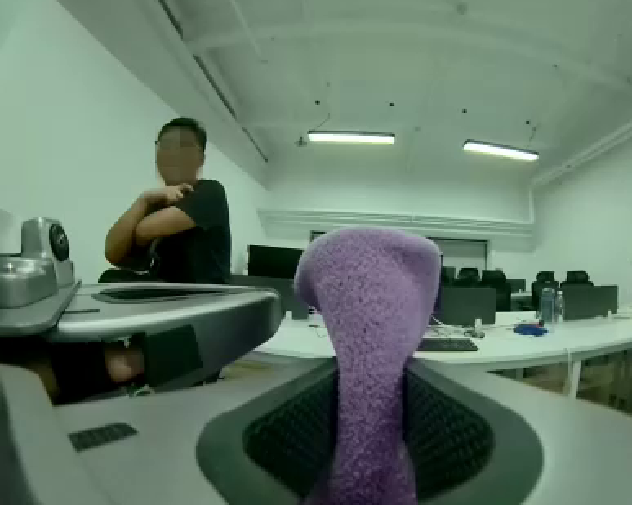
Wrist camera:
Operator: how far away is the purple cloth near (363, 358) from the camera in this shot
Tell me briefly.
Robot: Looks like 0.3 ft.
Operator: As seen in the photo, which lies farther from the camera: the surface at (410, 249) or the surface at (588, 146)? Tell me briefly.
Robot: The surface at (588, 146) is farther.
Operator: Compute the norm of the vector from the purple cloth near (363, 358) to the surface at (410, 249). Tell me briefly.
Robot: Best guess: 0.2 ft.
Operator: Find the depth of the surface at (565, 360). Tell me briefly.
Robot: It's roughly 2.3 ft from the lens.
Operator: Which is closer to the camera if you compare the surface at (299, 172) and the surface at (557, 177)? Tell me briefly.
Robot: The surface at (557, 177) is nearer the lens.
Operator: Let me check the distance from the surface at (423, 440) to the surface at (299, 172). Tell me briefly.
Robot: About 16.1 ft.
Operator: Checking: how far is the surface at (311, 224) from my camera right now? Tell me briefly.
Robot: I'd estimate 14.8 ft.
Operator: Please give distance of the surface at (557, 177) from the surface at (565, 360). Tell me briefly.
Robot: roughly 12.9 ft
